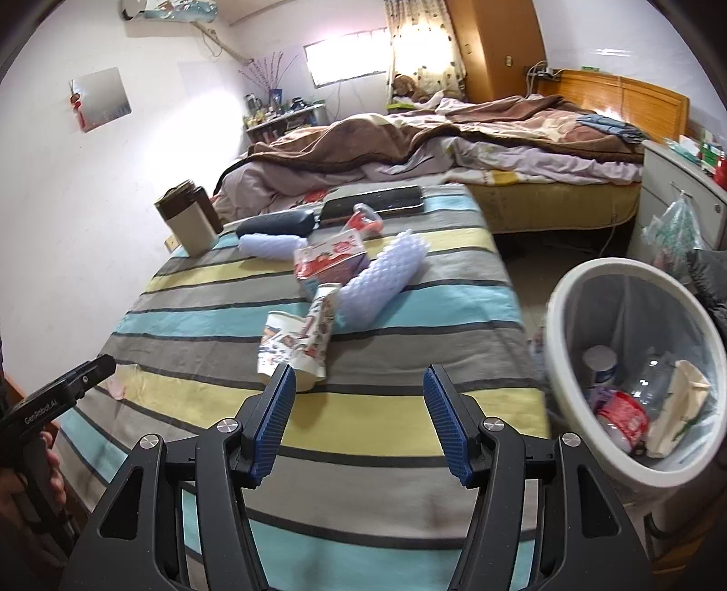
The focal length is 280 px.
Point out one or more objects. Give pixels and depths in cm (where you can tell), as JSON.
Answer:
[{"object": "dark blue case", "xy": [277, 225], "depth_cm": 40.2}, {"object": "beige-and-brown canister", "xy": [189, 218], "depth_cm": 41.8}, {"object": "hanging plastic bag", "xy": [673, 232]}, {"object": "crushed printed paper cups", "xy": [302, 339], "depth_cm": 19.1}, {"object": "red-and-white carton", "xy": [330, 259], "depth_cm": 27.0}, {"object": "black keyboard", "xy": [377, 202], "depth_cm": 40.2}]

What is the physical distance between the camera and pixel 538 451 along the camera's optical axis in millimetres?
65

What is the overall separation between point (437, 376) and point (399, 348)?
105 millimetres

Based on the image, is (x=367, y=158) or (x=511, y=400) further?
(x=367, y=158)

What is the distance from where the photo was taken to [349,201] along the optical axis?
42.8cm

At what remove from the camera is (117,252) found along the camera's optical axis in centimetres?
105.7

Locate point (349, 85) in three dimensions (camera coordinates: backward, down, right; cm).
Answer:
(-219.4, -215.9, -6.7)

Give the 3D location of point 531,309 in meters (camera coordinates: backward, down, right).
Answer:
(-0.806, 0.027, 0.587)

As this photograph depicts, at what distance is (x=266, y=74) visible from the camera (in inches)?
81.52

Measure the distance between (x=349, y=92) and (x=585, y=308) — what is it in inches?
115.51

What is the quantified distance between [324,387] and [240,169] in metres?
0.817

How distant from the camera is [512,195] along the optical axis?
0.681 metres

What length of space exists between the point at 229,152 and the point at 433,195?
2.309m

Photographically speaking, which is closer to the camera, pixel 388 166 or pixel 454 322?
pixel 454 322

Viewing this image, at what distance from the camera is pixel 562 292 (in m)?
0.199

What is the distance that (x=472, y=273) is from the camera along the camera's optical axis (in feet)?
0.810

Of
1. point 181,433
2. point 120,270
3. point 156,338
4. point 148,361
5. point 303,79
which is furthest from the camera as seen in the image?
point 303,79

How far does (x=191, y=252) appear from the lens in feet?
1.518
